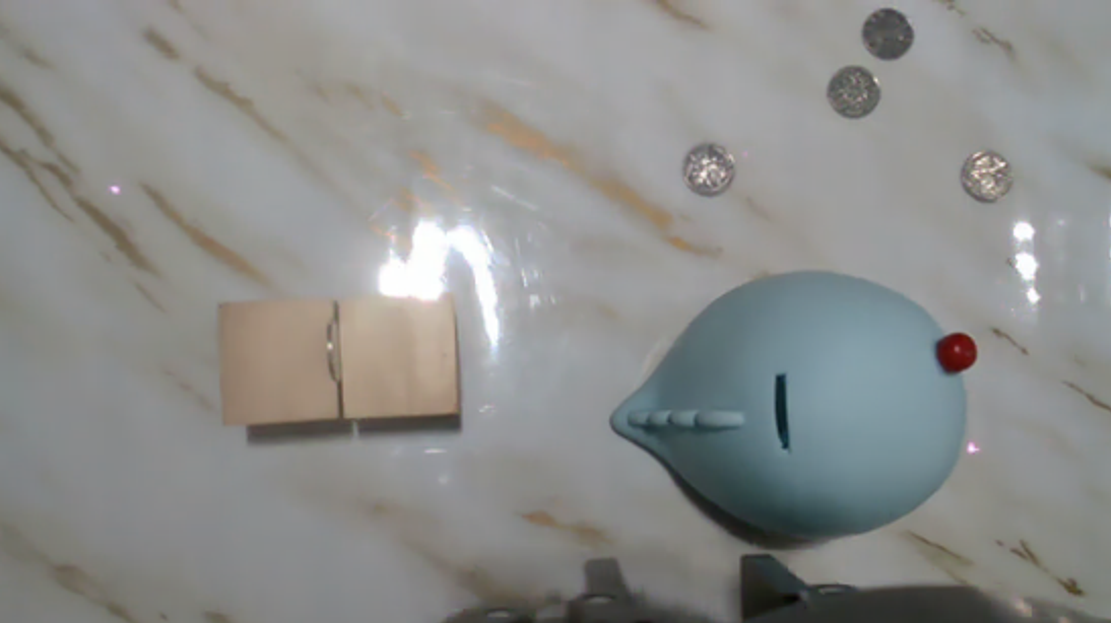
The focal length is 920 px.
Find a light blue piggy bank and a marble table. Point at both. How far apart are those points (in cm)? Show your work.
Light blue piggy bank: pixel (837, 439), depth ≈ 32.2 cm
Marble table: pixel (104, 589), depth ≈ 40.9 cm
Gap in the image plane ≈ 30.5 cm
Depth gap = 40.9 - 32.2 = 8.7 cm
Total distance = sqrt(gap in the image plane^2 + depth gap^2) = sqrt(30.5^2 + 8.7^2) = 31.7 cm
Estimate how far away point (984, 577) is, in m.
0.43
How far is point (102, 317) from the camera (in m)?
0.42
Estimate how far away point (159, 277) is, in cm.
41.9
